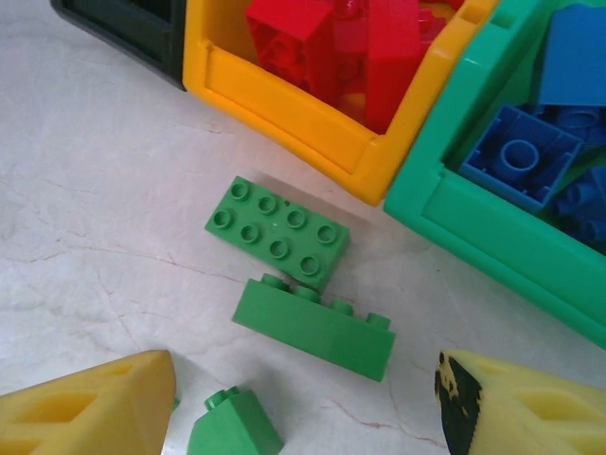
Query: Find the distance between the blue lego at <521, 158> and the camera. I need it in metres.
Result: 0.144 metres or so.
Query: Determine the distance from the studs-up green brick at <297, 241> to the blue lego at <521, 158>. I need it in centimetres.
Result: Close to 9.7 centimetres.
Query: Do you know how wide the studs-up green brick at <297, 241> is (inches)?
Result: Close to 1.2 inches.
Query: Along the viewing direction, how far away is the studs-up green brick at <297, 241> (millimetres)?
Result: About 170 millimetres.
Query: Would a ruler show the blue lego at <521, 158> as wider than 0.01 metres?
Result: yes
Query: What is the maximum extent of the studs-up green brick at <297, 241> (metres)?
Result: My estimate is 0.063 metres.
